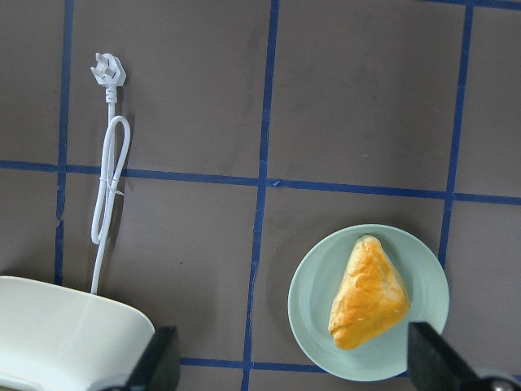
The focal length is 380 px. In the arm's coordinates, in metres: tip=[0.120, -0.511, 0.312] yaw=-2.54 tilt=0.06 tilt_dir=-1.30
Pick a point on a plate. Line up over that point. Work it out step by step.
Plate: pixel (380, 358)
Where the gripper would land: (267, 233)
Gap right in the image: about 0.143 m
Gap up in the image: about -0.163 m
Image right, in the arm's axes = (cos(yaw), sin(yaw)) = (cos(-2.54), sin(-2.54)) = (-0.824, -0.566)
Image up, in the arm's axes = (-sin(yaw), cos(yaw)) = (0.566, -0.824)
Move = gap right * image right + gap up * image up = 0.143 * (-0.824, -0.566) + (-0.163) * (0.566, -0.824) = (-0.210, 0.053) m
New position = tip + move = (0.120, -0.511) + (-0.210, 0.053) = (-0.090, -0.458) m
Distance to move = sqrt((-0.210)^2 + 0.053^2) = 0.217 m
Lined up to begin with (within 0.02 m)? 0.217 >= 0.02, so no
